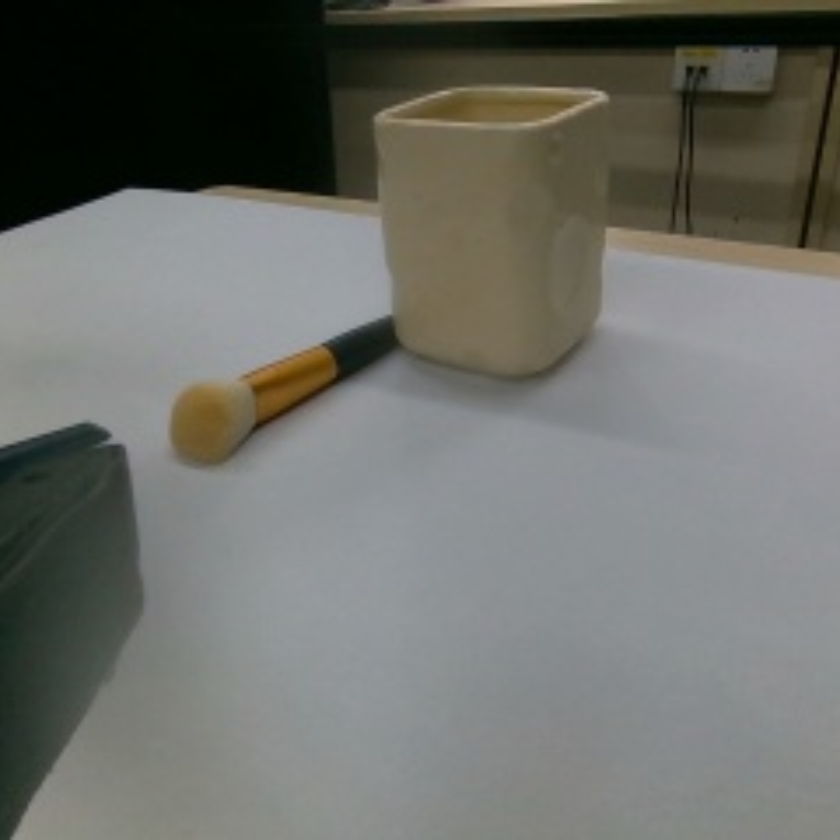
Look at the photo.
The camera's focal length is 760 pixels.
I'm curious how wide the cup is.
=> 9.5cm.
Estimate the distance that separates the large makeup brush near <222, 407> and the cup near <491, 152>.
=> 13.9cm.
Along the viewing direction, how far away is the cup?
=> 27.9cm.
